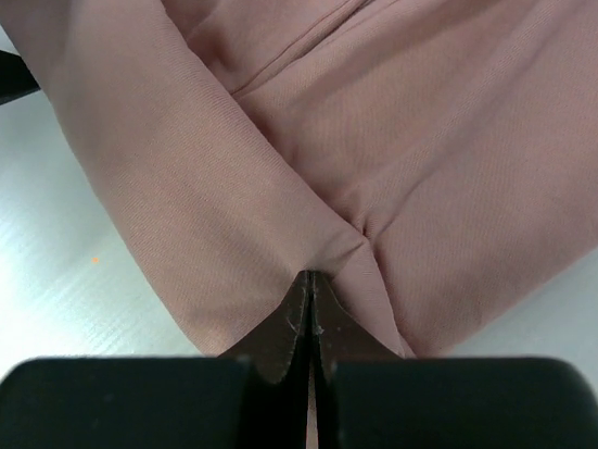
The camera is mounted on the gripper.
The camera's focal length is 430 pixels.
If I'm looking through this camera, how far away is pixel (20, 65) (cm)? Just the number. 17.6
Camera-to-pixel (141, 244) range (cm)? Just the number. 15.6
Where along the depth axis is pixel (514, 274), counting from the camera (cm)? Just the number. 14.3
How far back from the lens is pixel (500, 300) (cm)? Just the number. 14.5
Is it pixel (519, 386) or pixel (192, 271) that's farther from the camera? pixel (192, 271)
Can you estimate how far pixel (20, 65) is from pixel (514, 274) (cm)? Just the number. 20.8
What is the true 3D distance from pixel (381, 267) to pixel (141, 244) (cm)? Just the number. 8.7
